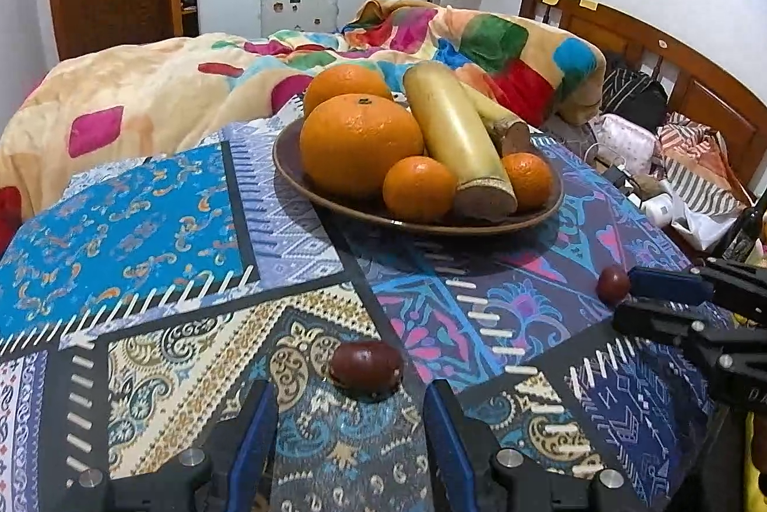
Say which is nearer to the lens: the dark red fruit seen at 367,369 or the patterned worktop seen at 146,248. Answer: The dark red fruit is nearer the lens.
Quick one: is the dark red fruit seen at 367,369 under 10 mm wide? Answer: no
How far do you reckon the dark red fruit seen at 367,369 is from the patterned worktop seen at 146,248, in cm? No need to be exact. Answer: Approximately 14 cm.
